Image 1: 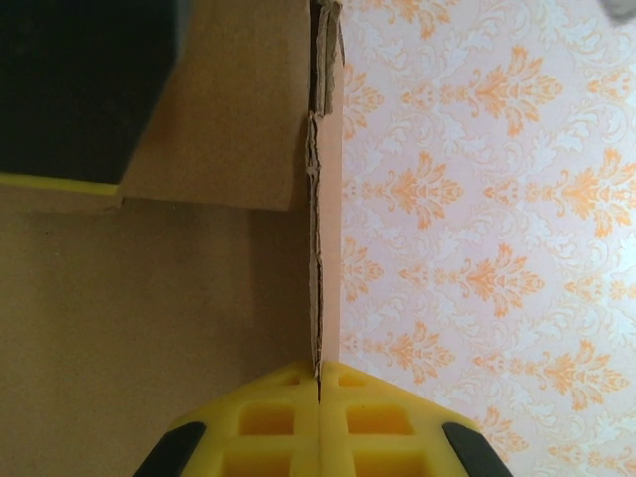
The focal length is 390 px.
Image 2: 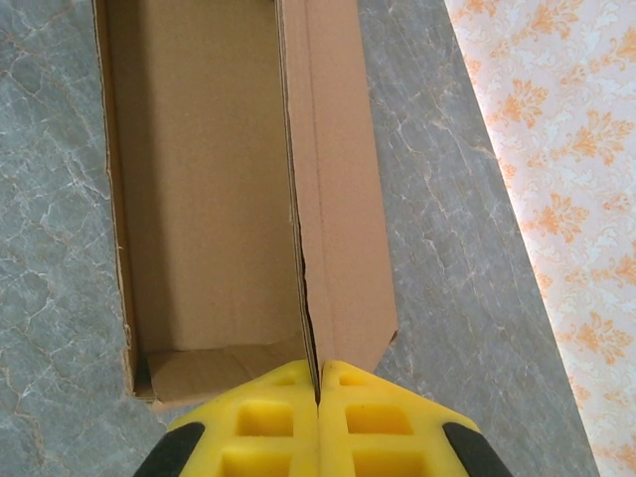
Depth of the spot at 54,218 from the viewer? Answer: Approximately 23.0 cm.
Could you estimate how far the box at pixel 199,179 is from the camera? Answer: Estimated at 26.3 cm.
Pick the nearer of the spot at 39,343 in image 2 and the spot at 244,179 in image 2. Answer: The spot at 39,343 in image 2 sits closer.
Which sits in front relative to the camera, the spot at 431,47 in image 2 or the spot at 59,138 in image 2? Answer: Should be the spot at 59,138 in image 2.
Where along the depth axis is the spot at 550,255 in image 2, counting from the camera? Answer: It's roughly 46.5 cm from the lens.
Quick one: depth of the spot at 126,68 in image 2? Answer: Roughly 25.5 cm.
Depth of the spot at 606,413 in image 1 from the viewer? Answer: Somewhere near 30.1 cm.
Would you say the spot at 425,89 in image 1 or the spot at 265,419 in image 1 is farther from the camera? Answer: The spot at 425,89 in image 1 is further.
